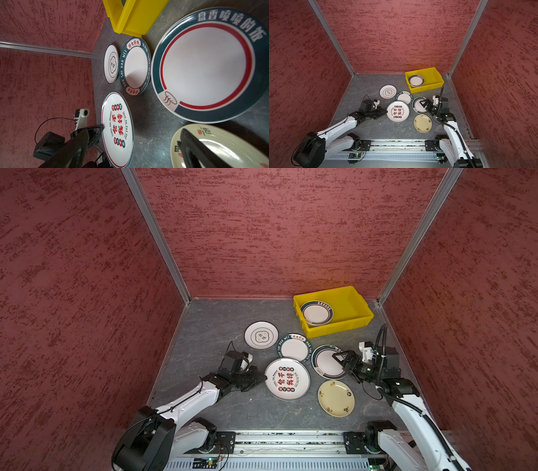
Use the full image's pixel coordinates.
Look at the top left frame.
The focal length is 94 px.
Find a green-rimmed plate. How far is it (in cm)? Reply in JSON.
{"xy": [203, 65], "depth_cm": 16.3}
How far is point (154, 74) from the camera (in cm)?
23.9
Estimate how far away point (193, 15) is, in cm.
16.4
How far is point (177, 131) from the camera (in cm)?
19.2
